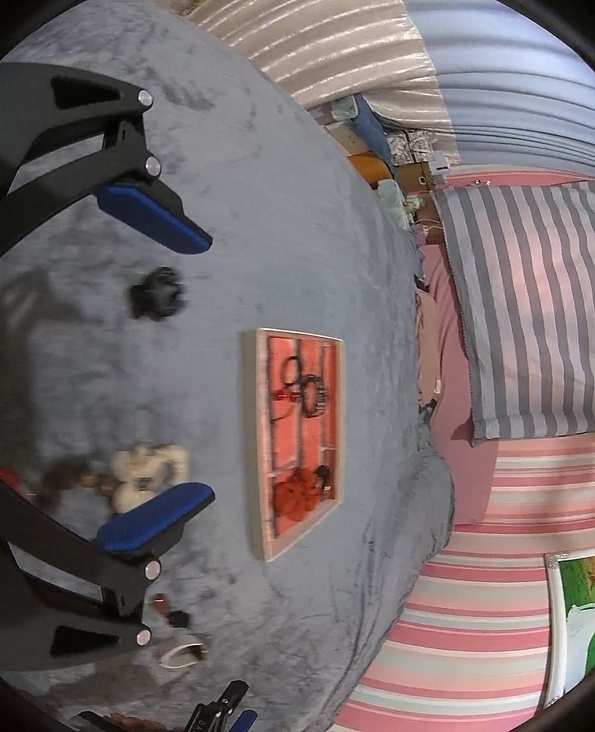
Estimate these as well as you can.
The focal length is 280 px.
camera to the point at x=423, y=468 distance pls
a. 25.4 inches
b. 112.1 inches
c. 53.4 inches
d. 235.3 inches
c.
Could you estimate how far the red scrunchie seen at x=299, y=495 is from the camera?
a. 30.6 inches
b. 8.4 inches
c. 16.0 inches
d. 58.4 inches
c.
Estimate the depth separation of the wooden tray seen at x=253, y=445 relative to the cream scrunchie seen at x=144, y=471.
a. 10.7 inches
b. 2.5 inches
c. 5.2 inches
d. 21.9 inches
c.
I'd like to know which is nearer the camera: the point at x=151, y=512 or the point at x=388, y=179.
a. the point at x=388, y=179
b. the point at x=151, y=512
b.
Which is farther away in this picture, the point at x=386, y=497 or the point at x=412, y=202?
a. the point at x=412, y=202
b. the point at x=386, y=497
a.
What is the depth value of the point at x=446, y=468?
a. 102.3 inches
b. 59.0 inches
b.
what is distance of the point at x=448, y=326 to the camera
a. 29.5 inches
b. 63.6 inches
b.
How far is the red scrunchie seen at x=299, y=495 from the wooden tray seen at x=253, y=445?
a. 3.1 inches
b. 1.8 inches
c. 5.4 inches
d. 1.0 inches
c.
